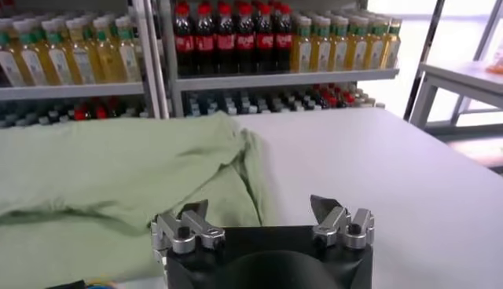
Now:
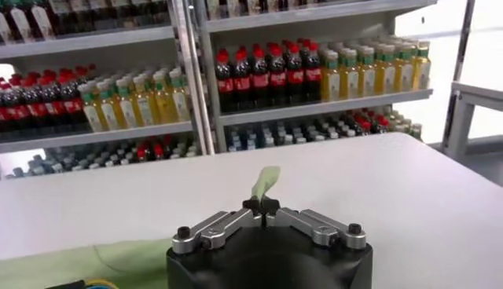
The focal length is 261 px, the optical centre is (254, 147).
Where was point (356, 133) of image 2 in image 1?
[322, 109]
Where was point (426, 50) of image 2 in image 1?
[397, 28]
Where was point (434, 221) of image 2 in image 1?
[432, 208]
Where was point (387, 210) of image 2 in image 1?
[380, 194]
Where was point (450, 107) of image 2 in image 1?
[413, 89]
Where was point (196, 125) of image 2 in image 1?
[148, 87]
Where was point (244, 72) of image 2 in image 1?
[207, 30]
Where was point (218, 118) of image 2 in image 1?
[175, 82]
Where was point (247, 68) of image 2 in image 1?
[211, 26]
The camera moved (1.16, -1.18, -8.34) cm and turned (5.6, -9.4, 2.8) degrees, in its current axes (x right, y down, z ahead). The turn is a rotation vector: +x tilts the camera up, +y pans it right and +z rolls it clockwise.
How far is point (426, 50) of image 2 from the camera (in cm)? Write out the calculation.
Same point in image 1: (397, 28)
Lens distortion: small
Corrected for the turn = (397, 28) rotated by (-5.6, 9.4, -2.8) degrees = (445, 38)
Shift in x = 445 − 426 = 19 px
Pixels from centre = 445 − 254 = 191 px
Depth = (focal length × move right − pixels from centre × move ahead) ÷ shift = (261 × 1.16 − 191 × (-8.34)) ÷ 19 = (302.76 − (-1592.94)) ÷ 19 = 1895.7 ÷ 19 = 99.8 cm
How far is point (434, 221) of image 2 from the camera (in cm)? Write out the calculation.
Same point in image 1: (432, 208)
Lens distortion: small
Corrected for the turn = (432, 208) rotated by (-5.6, 9.4, -2.8) degrees = (514, 235)
Shift in x = 514 − 434 = 80 px
Pixels from centre = 514 − 254 = 260 px
Depth = (focal length × move right − pixels from centre × move ahead) ÷ shift = (261 × 1.16 − 260 × (-8.34)) ÷ 80 = (302.76 − (-2168.4)) ÷ 80 = 2471.16 ÷ 80 = 30.9 cm
